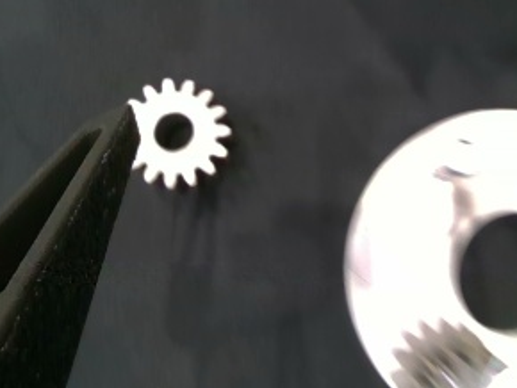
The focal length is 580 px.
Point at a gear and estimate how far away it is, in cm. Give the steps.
Location: (184, 132)
Edge pixels: (177, 90), (185, 184)
Size in pixels = sqrt((185 - 177)**2 + (184 - 90)**2) = 94 px
True size ~ 3.7 cm
Distance = focal length * true size / size in pixels = 580 * 3.7 / 94 = 22.8 cm
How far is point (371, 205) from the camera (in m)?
0.243
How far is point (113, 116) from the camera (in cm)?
11.6
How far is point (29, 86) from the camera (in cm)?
24.7
